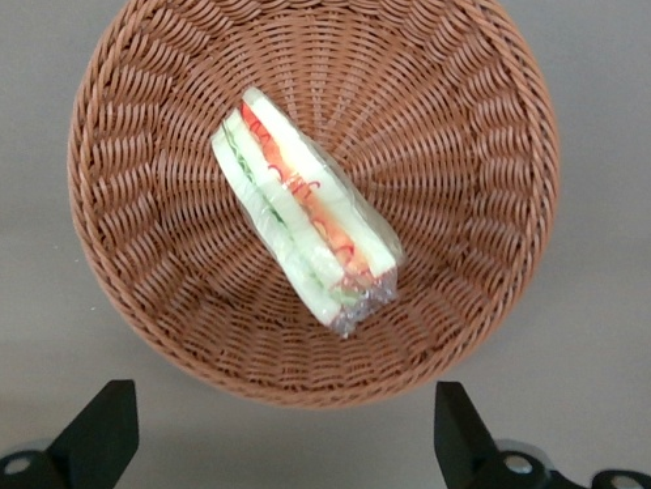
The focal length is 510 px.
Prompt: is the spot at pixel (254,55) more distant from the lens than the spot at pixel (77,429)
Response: yes

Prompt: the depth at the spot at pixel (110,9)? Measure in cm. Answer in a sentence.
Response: Its depth is about 32.2 centimetres.

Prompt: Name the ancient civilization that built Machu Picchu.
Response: The Inca

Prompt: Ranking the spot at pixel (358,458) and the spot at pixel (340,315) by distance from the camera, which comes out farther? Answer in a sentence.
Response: I'd go with the spot at pixel (358,458).

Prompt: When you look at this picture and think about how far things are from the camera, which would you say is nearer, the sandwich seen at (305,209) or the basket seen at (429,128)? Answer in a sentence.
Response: The closer one is the sandwich.

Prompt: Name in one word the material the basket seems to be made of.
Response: Wicker

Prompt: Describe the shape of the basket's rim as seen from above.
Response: The basket's rim is round.

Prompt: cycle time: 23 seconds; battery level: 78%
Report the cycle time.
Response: The cycle time is 23 seconds.

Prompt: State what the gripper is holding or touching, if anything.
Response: The gripper isn't holding or touching anything.

